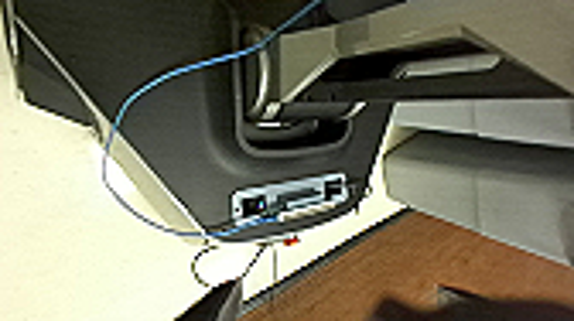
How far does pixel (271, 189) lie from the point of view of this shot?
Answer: 48.4 centimeters
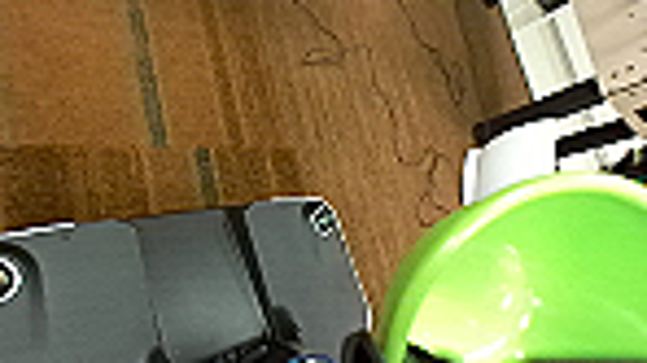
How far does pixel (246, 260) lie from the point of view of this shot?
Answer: 68.9 centimeters
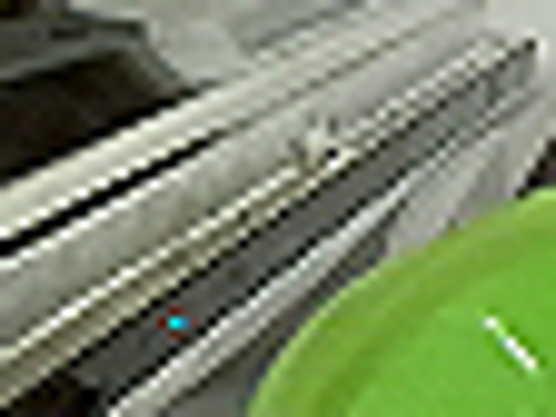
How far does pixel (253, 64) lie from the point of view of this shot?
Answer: 47.3 centimeters
